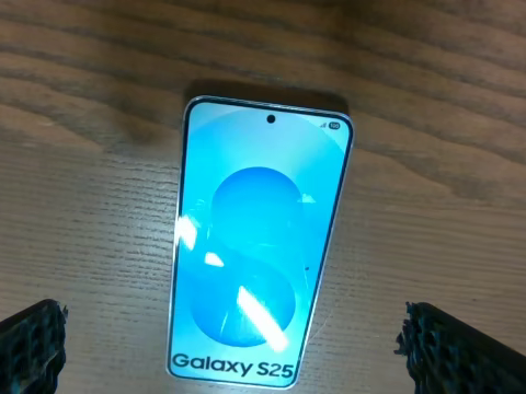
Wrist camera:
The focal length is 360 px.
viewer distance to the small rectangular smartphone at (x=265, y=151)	147 millimeters
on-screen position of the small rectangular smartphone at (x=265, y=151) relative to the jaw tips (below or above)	above
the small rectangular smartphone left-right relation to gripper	right
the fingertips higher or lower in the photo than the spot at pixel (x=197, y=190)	lower
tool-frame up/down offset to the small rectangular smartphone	up 24 millimeters
